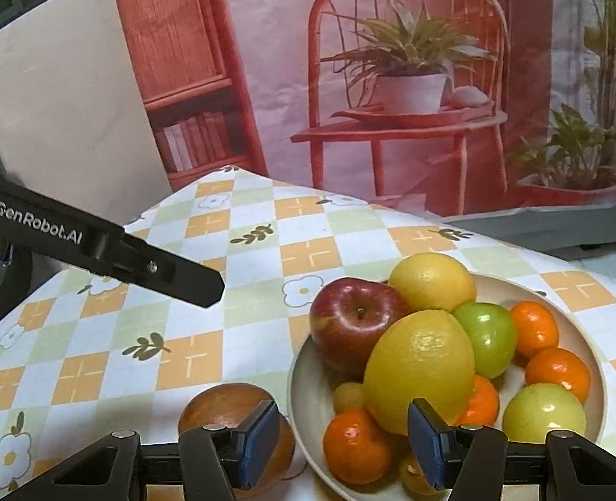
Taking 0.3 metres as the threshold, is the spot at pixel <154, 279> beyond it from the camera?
No

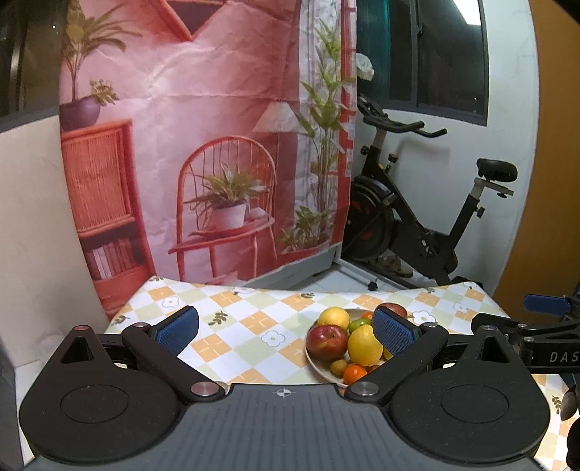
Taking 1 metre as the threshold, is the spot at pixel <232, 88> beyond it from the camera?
No

